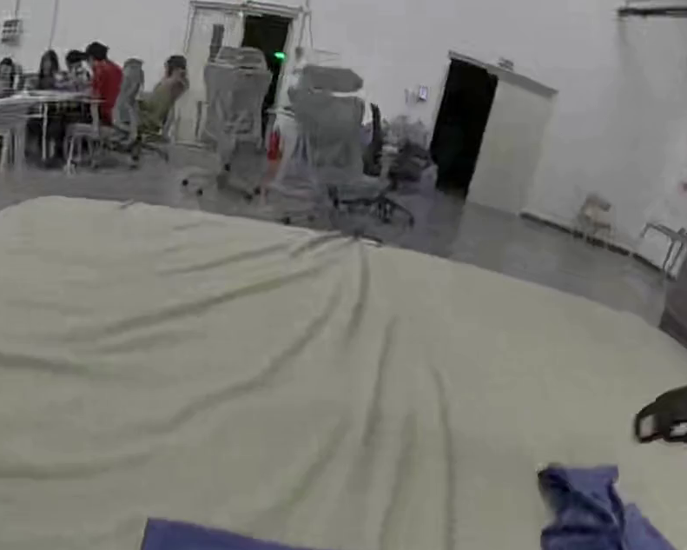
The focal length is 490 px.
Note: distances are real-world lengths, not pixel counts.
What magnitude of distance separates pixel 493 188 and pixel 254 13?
165.92 inches

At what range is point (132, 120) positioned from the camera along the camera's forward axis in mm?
4353

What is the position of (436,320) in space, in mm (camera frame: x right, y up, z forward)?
(174, -81, 920)

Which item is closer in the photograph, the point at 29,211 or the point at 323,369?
the point at 323,369

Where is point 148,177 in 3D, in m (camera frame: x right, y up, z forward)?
(-1.737, 0.951, 4.286)

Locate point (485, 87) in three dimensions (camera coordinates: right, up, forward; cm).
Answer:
(205.8, 281.9, 690.4)

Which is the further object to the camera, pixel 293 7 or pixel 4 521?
pixel 293 7

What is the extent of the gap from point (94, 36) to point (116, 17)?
411mm

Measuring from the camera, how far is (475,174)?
7.29m

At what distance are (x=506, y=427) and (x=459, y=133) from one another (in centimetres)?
705.0

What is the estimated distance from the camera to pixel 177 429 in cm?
46.3

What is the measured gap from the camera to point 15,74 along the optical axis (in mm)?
5061

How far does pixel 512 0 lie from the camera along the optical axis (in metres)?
6.42

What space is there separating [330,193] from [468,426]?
8.951 feet

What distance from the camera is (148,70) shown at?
6.32m

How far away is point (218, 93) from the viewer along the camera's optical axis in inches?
144.45

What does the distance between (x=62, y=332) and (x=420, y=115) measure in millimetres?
6934

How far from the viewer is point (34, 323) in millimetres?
589

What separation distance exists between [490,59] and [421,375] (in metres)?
7.17

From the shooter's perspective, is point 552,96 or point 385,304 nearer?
point 385,304

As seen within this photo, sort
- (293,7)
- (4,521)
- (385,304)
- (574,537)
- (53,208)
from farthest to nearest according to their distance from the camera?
(293,7) → (53,208) → (385,304) → (574,537) → (4,521)

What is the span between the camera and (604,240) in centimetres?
753.4

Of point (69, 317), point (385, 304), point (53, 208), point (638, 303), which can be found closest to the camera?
point (69, 317)
